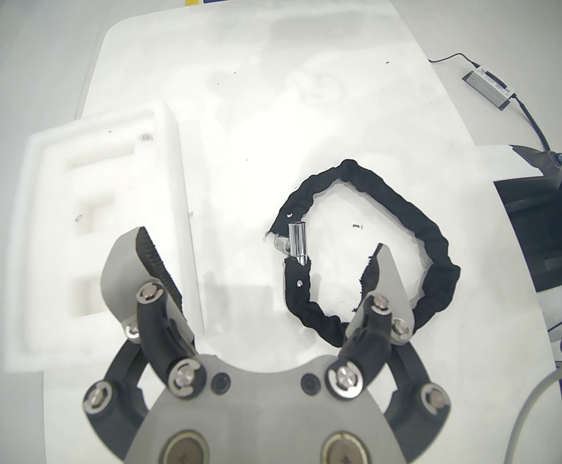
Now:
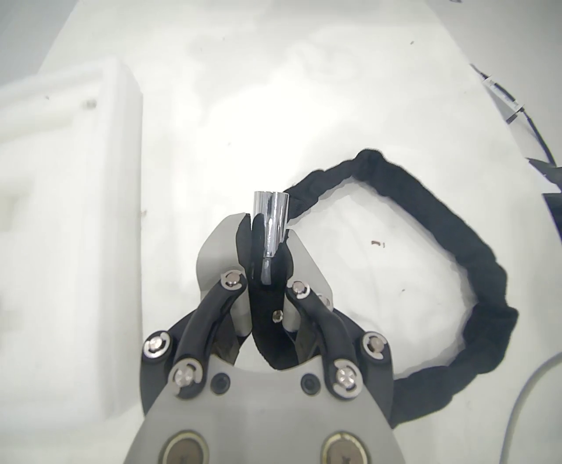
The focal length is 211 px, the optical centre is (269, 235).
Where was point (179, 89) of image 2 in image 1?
[205, 119]
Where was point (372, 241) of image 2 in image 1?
[353, 225]
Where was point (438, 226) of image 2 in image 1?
[399, 211]
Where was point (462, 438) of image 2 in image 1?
[425, 360]
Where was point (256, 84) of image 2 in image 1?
[263, 111]
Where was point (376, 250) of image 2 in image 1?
[356, 231]
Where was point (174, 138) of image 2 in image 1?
[206, 158]
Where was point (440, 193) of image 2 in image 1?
[405, 187]
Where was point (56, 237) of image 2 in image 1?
hidden
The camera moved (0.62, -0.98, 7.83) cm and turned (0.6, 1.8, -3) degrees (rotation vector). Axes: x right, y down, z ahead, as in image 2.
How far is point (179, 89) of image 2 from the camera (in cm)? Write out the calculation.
Match in image 1: (205, 119)
Lens distortion: too large to triangulate
Depth by eye: about 23.7 cm
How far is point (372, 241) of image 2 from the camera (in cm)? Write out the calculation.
Match in image 1: (353, 225)
Lens distortion: small
Without the rotation = (353, 225) rotated by (-0.6, -1.8, 3) degrees = (346, 232)
Shift in x = 346 - 372 = -26 px
Pixels from centre = 346 - 269 = 77 px
Depth = (focal length * move right - pixels from centre * move ahead) / shift = (211 * 0.62 - 77 * 7.83) / (-26) = (130.82 - 602.91) / (-26) = -472.09 / (-26) = 18.2 cm
